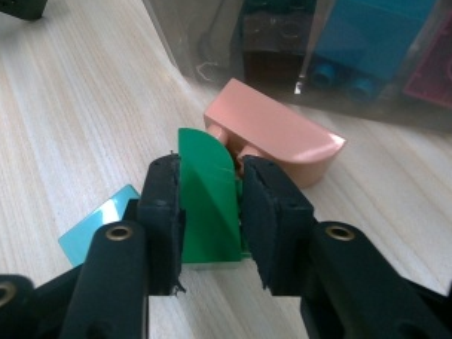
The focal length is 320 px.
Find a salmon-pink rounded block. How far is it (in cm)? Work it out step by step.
Pixel: (257, 127)
Edges: (210, 106), (324, 170)
Size in the image = √((324 − 210)² + (170 − 106)²) = 131 px
True size ≈ 4.8 cm
Depth = focal length × true size ÷ size in the image = 320 × 4.8 ÷ 131 = 11.7 cm
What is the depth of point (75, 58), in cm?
18.6
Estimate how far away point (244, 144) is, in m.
0.118
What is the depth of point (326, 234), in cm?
6.8
